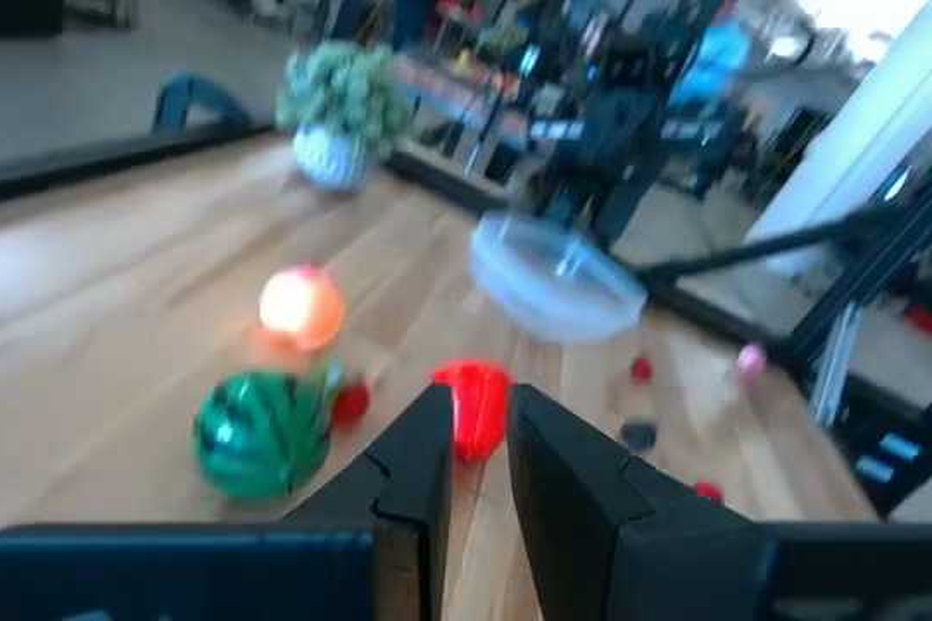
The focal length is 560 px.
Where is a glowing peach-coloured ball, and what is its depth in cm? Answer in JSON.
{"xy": [302, 307], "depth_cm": 35.0}
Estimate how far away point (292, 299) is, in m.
0.350
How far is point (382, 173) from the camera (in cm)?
73.1
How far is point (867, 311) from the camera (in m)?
0.682
